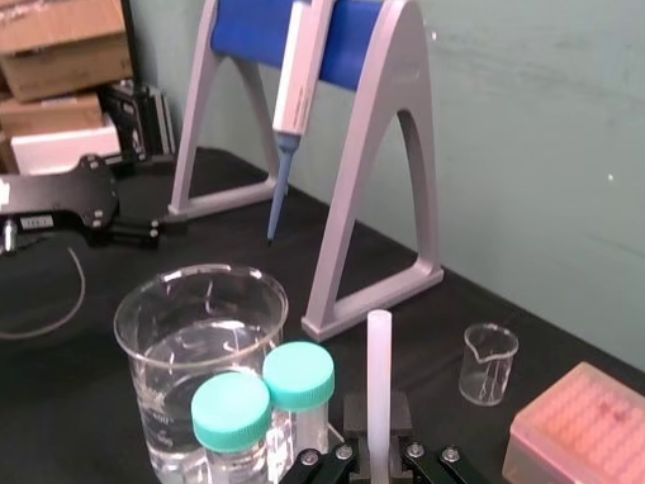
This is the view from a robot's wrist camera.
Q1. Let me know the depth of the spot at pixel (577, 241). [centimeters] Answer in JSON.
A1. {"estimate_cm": 68.9}

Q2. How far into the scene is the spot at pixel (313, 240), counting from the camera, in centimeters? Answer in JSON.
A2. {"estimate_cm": 59.1}

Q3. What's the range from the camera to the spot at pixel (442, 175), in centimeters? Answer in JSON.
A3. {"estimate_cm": 84.5}

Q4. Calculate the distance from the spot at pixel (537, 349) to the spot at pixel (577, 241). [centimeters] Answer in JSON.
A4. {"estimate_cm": 32.4}

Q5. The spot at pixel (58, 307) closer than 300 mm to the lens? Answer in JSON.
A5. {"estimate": false}

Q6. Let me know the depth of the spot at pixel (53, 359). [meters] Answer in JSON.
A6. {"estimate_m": 0.415}

